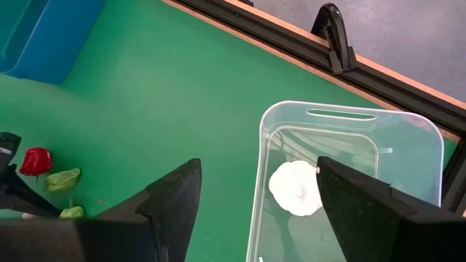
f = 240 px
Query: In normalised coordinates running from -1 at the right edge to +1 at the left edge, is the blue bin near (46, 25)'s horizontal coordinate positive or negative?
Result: positive
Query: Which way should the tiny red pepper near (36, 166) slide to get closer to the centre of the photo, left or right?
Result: right
